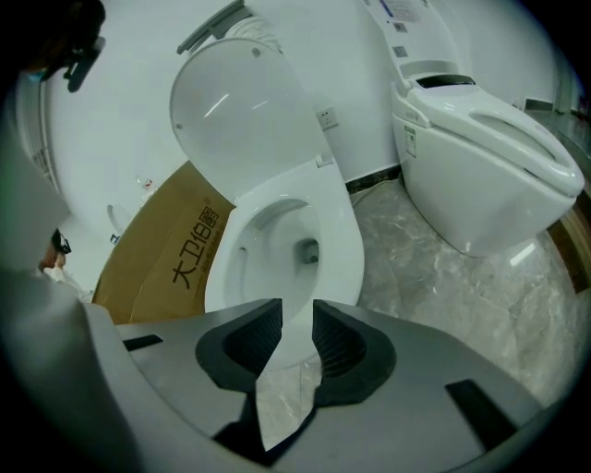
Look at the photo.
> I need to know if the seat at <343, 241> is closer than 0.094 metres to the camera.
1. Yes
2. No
2.
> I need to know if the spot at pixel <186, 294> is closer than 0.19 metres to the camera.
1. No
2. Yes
1.
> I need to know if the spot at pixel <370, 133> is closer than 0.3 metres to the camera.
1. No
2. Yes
1.
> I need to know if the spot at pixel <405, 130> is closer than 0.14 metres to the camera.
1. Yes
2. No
2.
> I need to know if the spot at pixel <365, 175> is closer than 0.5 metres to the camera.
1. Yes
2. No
2.
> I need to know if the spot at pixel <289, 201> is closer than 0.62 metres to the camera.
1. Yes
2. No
1.
